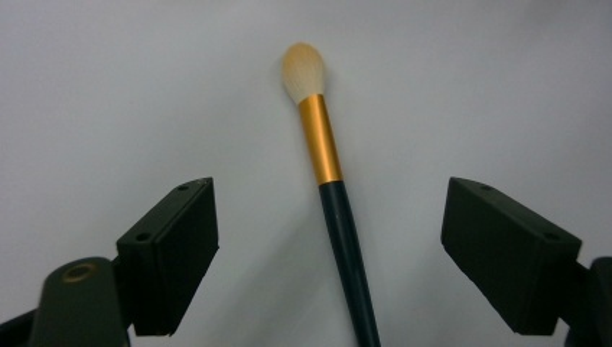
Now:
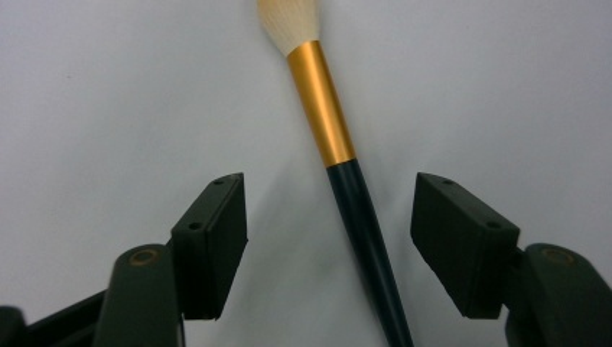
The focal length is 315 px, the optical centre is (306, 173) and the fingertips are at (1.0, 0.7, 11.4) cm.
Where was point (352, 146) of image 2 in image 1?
[341, 172]
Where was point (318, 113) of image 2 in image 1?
[317, 145]
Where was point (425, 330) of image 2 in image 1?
out of view
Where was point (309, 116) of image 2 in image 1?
[310, 146]
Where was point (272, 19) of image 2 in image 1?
[290, 77]
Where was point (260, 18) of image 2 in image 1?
[282, 76]
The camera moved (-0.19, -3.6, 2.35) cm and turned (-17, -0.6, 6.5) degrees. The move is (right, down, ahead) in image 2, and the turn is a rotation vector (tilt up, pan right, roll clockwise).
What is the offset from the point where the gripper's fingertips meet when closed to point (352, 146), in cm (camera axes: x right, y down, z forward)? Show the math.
Match in image 1: (341, 172)
Lens distortion: small
Corrected for the turn = (341, 172) rotated by (17, 0.6, -6.5) degrees = (340, 71)
Shift in y = 71 − 146 = -75 px
Pixels from centre = 71 − 173 = -102 px
Depth = (focal length × move down − pixels from centre × move ahead) ÷ shift = (315 × (-3.6) − (-102) × 2.35) ÷ (-75) = (-1134 − (-239.7)) ÷ (-75) = -894.3 ÷ (-75) = 11.9 cm
Right of the camera = (x − centre x) × depth ÷ focal length = (352 − 306) × 11.9 ÷ 315 = 1.7 cm
Down from the camera = (y − centre y) × depth ÷ focal length = (146 − 173) × 11.9 ÷ 315 = -1.0 cm
From the fingertips = (right, down, depth) − fingertips = (1.7, -1.0, 11.9) − (1.0, 0.7, 11.4) = (0.7, -1.7, 0.5) cm
If I closed now, would that point be between the fingertips? maybe
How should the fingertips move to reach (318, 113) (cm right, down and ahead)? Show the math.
Match in image 1: (317, 145)
Lens distortion: small
Corrected for the turn = (317, 145) rotated by (17, 0.6, -6.5) degrees = (312, 44)
Shift in y = 44 − 113 = -69 px
Pixels from centre = 44 − 173 = -129 px
Depth = (focal length × move down − pixels from centre × move ahead) ÷ shift = (315 × (-3.6) − (-129) × 2.35) ÷ (-69) = (-1134 − (-303.15)) ÷ (-69) = -830.85 ÷ (-69) = 12.0 cm
Right of the camera = (x − centre x) × depth ÷ focal length = (318 − 306) × 12.0 ÷ 315 = 0.5 cm
Down from the camera = (y − centre y) × depth ÷ focal length = (113 − 173) × 12.0 ÷ 315 = -2.3 cm
From the fingertips = (right, down, depth) − fingertips = (0.5, -2.3, 12.0) − (1.0, 0.7, 11.4) = (-0.5, -3.0, 0.6) cm
If I closed now, would that point be between the fingertips? no
